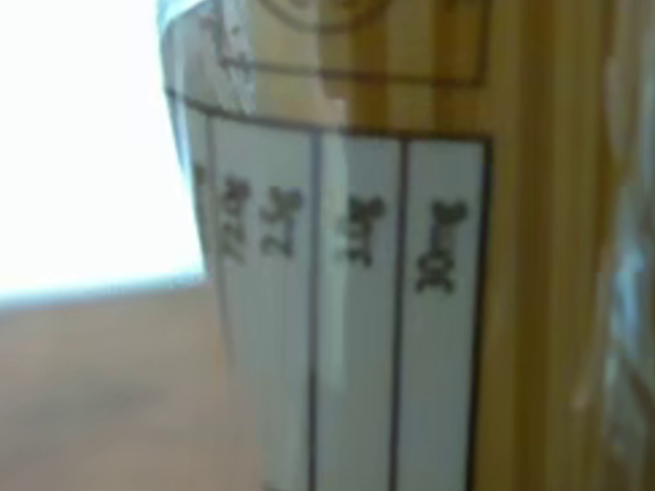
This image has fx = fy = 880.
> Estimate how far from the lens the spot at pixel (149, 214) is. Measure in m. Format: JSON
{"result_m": 0.609}
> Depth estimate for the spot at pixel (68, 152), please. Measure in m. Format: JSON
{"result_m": 0.560}
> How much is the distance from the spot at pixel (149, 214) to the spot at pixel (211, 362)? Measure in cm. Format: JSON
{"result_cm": 11.9}
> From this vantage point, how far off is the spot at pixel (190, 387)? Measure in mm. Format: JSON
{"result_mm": 650}
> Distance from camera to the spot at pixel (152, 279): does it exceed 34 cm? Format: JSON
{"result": true}
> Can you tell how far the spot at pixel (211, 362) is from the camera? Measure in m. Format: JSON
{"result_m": 0.658}
